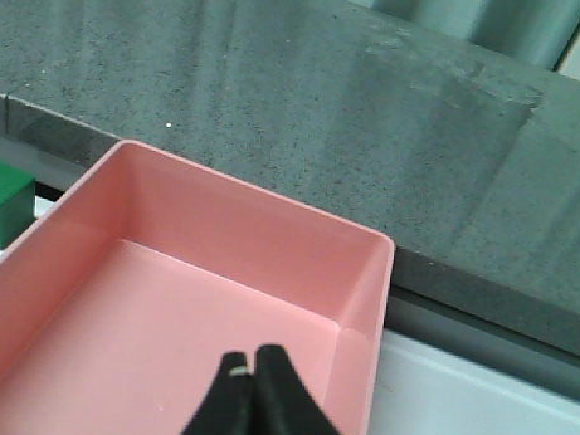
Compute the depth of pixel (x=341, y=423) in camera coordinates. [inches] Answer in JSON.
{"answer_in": 15.6}
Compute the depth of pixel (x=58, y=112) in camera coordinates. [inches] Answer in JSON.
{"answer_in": 20.4}
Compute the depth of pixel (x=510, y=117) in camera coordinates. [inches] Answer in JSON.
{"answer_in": 32.2}
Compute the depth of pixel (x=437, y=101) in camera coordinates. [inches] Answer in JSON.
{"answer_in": 31.3}
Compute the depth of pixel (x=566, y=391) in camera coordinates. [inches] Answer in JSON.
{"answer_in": 22.4}
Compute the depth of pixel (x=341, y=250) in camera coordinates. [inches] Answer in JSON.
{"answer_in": 20.1}
